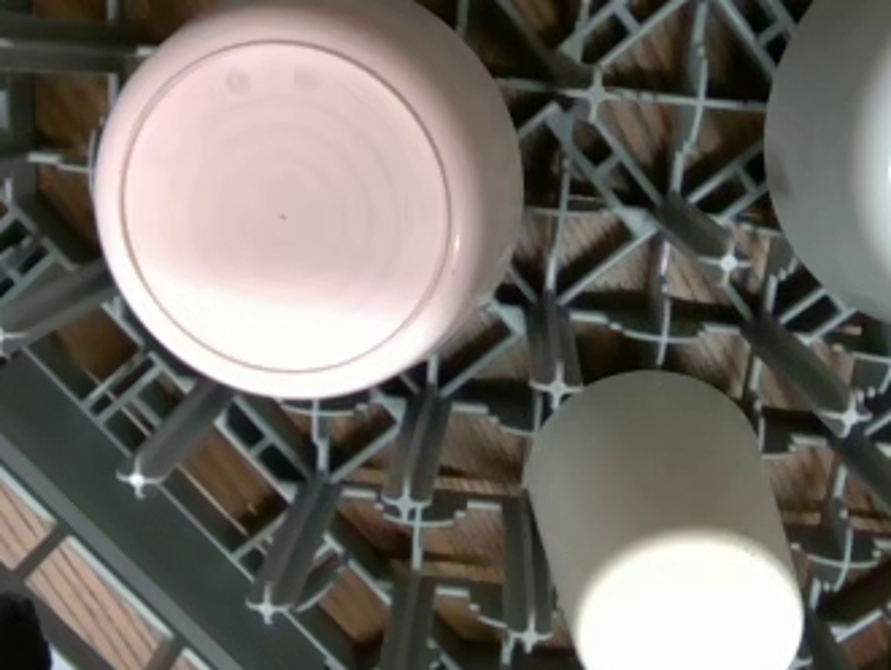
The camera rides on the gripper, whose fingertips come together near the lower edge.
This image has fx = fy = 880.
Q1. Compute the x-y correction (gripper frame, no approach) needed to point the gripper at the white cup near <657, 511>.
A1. 4.7 cm right / 6.3 cm down

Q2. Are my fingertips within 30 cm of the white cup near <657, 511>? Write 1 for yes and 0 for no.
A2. 1

